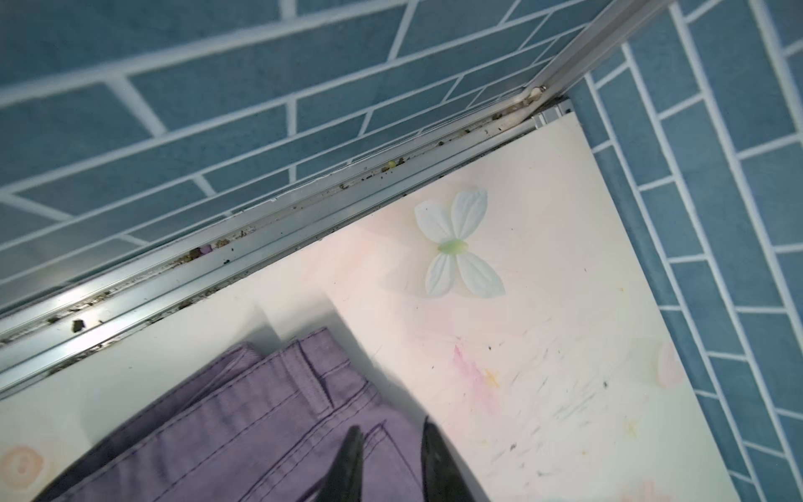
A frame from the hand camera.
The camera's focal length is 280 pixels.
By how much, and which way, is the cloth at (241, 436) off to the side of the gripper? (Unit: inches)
I'd say 4.3 inches left.

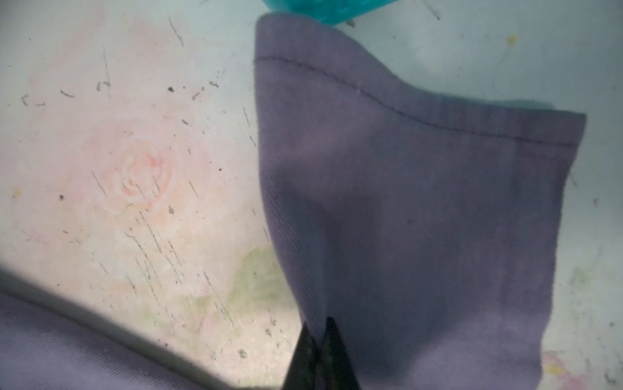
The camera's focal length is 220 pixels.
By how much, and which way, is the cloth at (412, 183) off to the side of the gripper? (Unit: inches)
I'd say 1.9 inches right.

